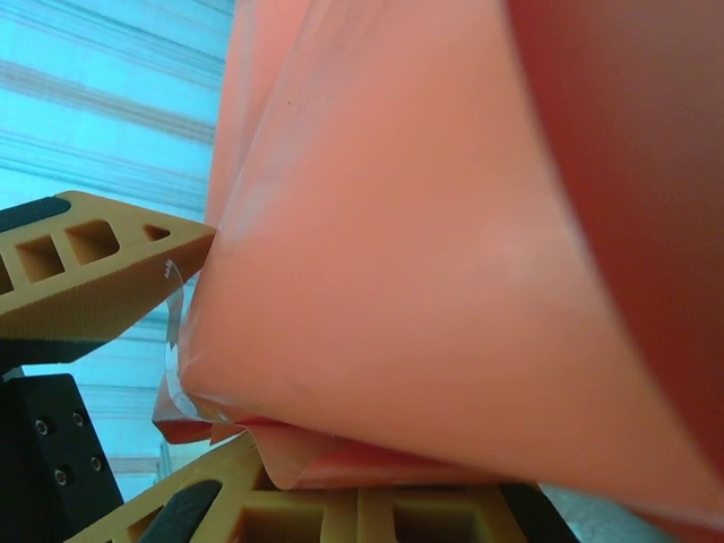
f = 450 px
Operator: Less than 10in between the lens and the spot at (154,373)?
Robot: nope
Operator: In terms of distance from the camera, by what margin does the spot at (51,65) exceed the spot at (23,222) in inches?
Robot: 19.0in
Operator: Tell me the distance between the camera and the spot at (198,205). I need it in inches.
Robot: 27.1in
